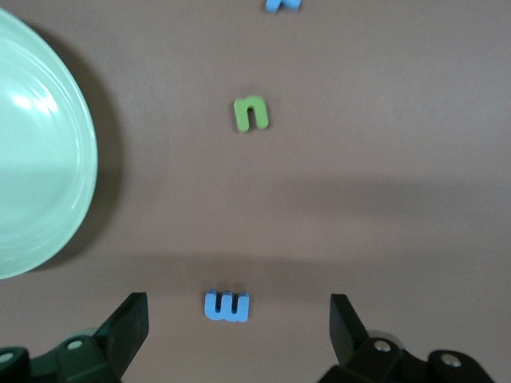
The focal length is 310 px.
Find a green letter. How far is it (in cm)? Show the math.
Position in the image: (254, 103)
Edge pixels: (236, 116), (266, 110)
Apparent size = √((266 - 236)² + (116 - 110)²) = 31 px
True size ≈ 2.3 cm
Distance = focal length · true size / apparent size = 310 · 2.3 / 31 = 23.0 cm
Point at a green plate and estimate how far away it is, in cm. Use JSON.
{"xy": [49, 149], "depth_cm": 23.3}
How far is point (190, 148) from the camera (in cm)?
24.0
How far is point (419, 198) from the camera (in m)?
0.250
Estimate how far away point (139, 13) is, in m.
0.223
